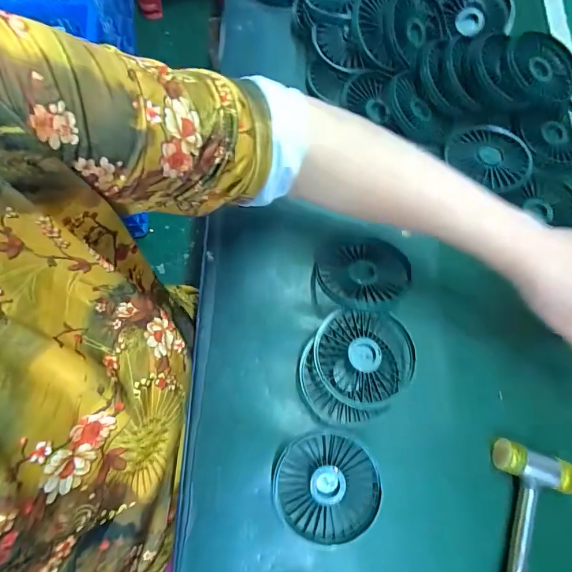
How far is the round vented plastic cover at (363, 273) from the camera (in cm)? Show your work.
Edge pixels: (313, 271), (411, 271)
Actual size ≈ 9.4 cm
Size in pixels = 411 − 313 = 98 px
Focal length ≈ 360 px
Distance from the camera = focal length × actual size / size in pixels = 360 × 9.4 / 98 = 34.5 cm
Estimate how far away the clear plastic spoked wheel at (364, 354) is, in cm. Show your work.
Edge pixels: (312, 359), (415, 359)
Actual size ≈ 9.3 cm
Size in pixels = 415 − 312 = 103 px
Distance from the camera = focal length × actual size / size in pixels = 360 × 9.3 / 103 = 32.5 cm
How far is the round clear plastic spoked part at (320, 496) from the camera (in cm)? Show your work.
Edge pixels: (326, 432), (326, 545)
Actual size ≈ 9.4 cm
Size in pixels = 545 − 432 = 113 px
Distance from the camera = focal length × actual size / size in pixels = 360 × 9.4 / 113 = 29.9 cm
